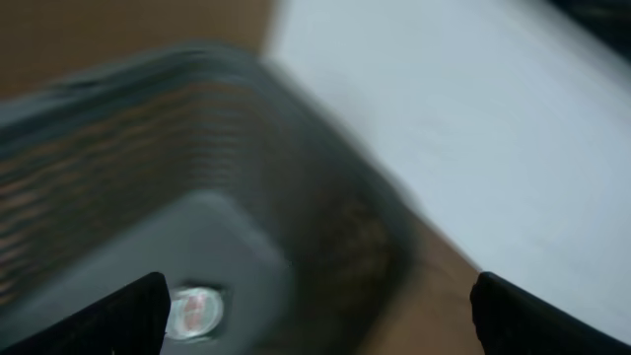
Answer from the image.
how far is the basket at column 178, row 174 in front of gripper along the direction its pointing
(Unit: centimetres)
32.4
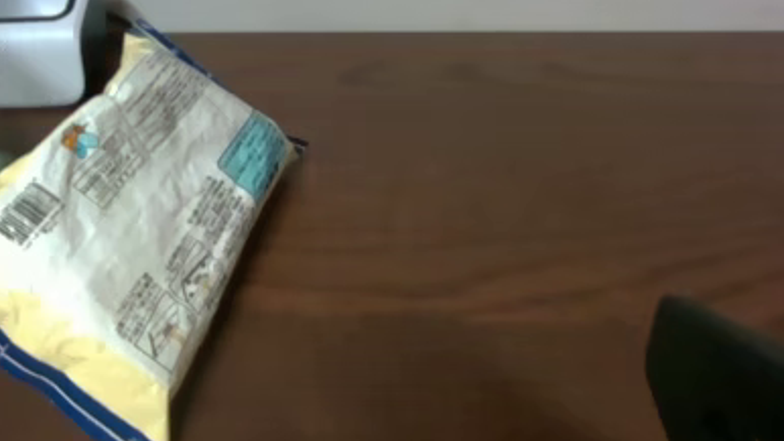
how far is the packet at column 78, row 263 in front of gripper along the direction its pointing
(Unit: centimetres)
14.1
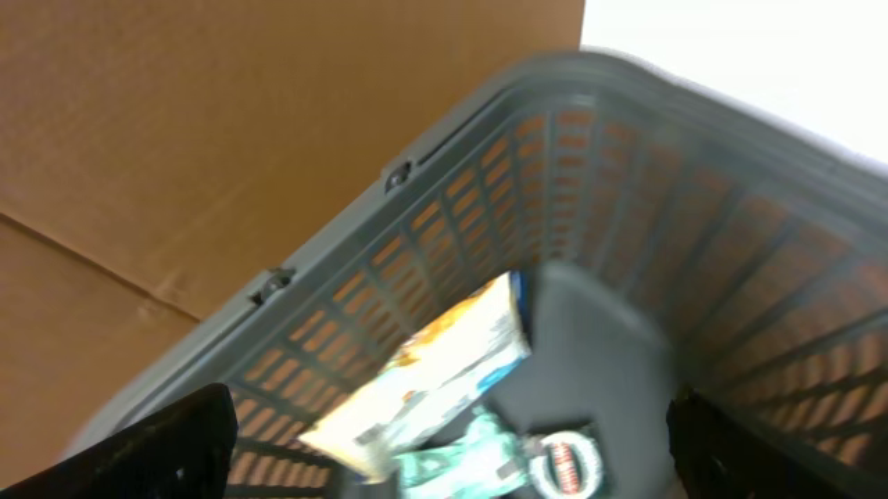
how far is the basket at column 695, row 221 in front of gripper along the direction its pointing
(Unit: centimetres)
24.2
